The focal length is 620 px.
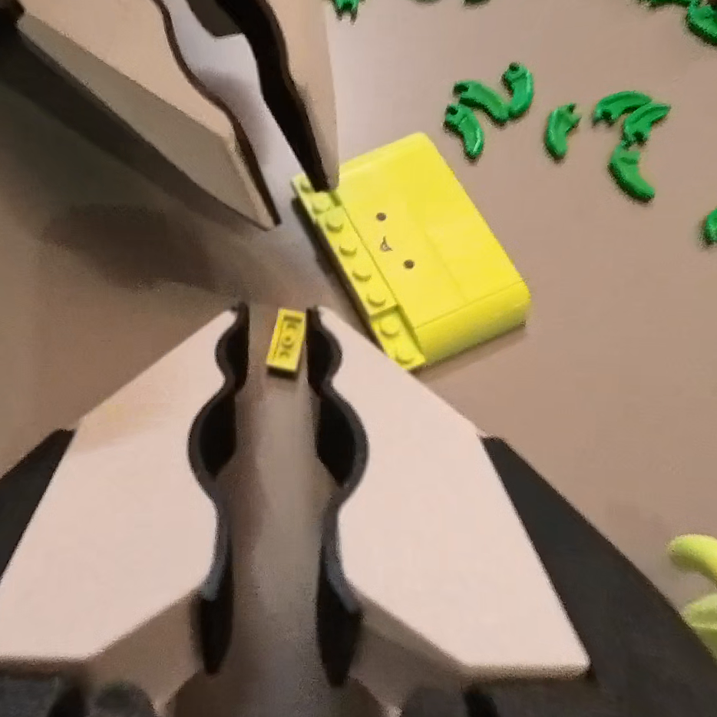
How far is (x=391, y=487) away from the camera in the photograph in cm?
8.6

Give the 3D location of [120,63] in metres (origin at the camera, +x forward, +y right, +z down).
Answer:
(0.117, -0.048, -0.058)

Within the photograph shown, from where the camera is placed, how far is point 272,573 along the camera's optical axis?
0.471 ft

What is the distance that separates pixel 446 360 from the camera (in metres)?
0.167

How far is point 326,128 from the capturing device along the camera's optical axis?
14.3 centimetres

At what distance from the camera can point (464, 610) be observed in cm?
7.0

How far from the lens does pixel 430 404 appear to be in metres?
0.103

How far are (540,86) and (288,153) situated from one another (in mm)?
82

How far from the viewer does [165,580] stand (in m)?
0.069

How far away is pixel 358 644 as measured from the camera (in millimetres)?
73

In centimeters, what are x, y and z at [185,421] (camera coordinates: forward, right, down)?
(9.3, -2.8, 1.0)

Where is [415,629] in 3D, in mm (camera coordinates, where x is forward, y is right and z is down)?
(67, 5, 29)

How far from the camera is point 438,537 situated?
79 millimetres
